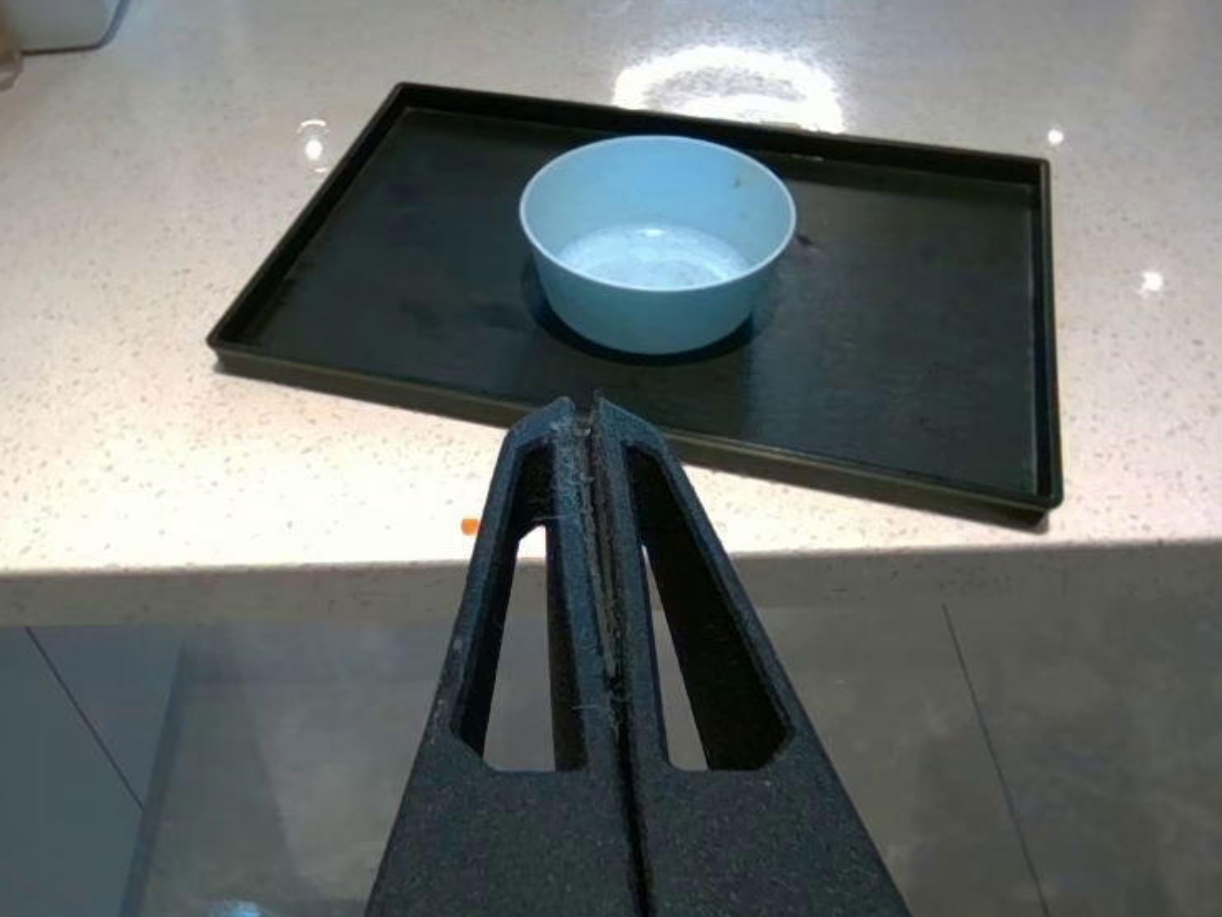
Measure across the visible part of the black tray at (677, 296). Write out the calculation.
Real span ≈ 36.1 cm
Opposite edges: (275, 248), (1052, 341)
Span in the image = √((1052 - 275)² + (341 - 248)²) = 783 px
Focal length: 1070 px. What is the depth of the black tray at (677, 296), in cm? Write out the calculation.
Depth = focal length × real span / span in the image = 1070 × 36.1 / 783 = 49.3 cm
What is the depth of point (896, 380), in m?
0.46
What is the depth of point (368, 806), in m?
1.20
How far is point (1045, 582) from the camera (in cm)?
42.2
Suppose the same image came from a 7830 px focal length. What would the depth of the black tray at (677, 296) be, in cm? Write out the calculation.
Depth = focal length × real span / span in the image = 7830 × 36.1 / 783 = 361.0 cm
